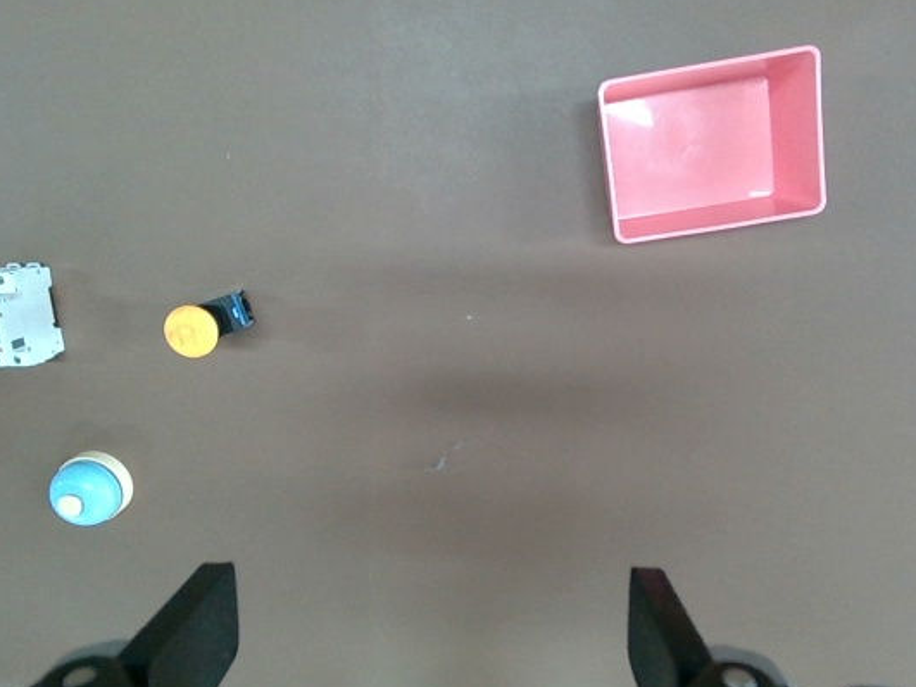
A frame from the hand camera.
I need to line up with the yellow button. How far sideways? A rough figure will do.
20 cm left
How far forward along the gripper's axis does the pink bin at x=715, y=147 sit relative to the gripper's fingertips? A rough figure will do.
37 cm
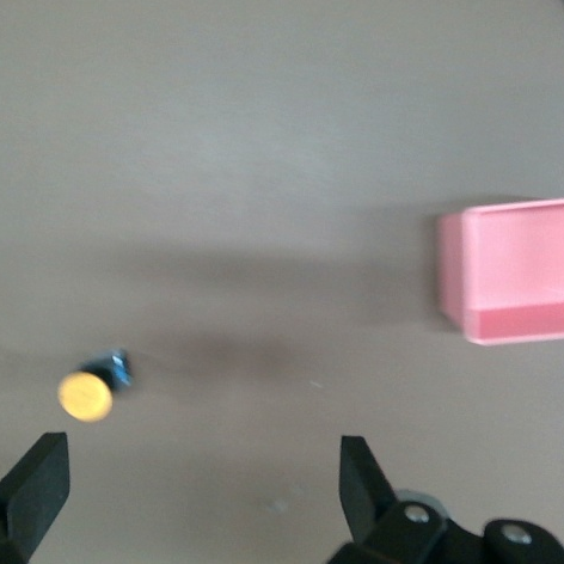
I need to line up with the pink bin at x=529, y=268. How far sideways? A rough figure will do.
28 cm right
How far forward along the gripper's axis does the pink bin sit relative to the gripper's fingertips? A rough figure will do.
26 cm
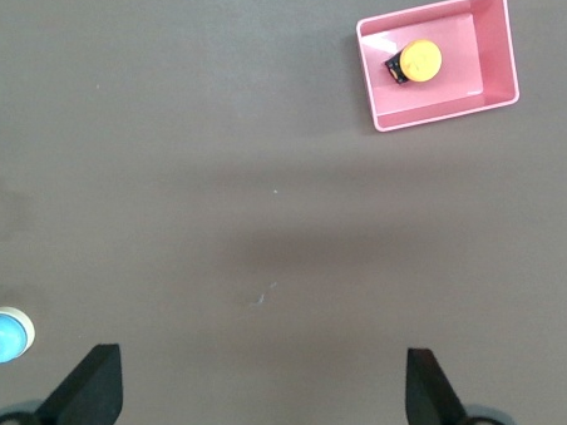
I need to line up with the yellow button. How far sideways? A rough figure will do.
13 cm right
How far forward along the gripper's axis does the yellow button sit relative to the gripper's fingertips? A rough figure will do.
31 cm
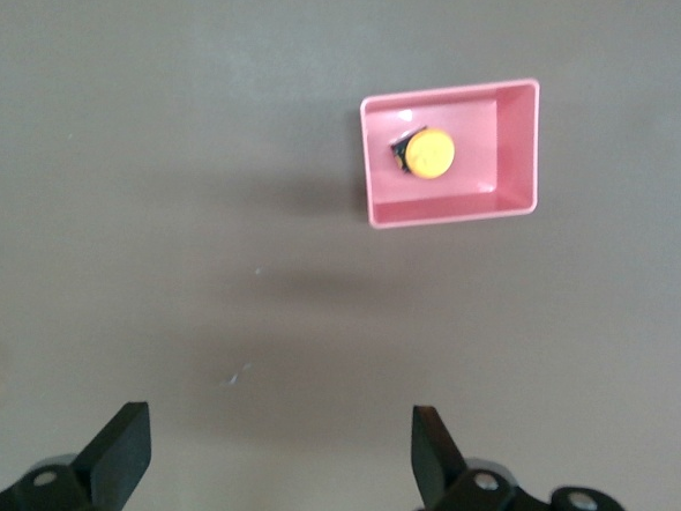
I need to line up with the pink bin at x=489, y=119. How far sideways? A rough figure will do.
18 cm right
How far forward along the gripper's axis does the yellow button sit relative to the gripper's fingertips? A rough figure will do.
21 cm
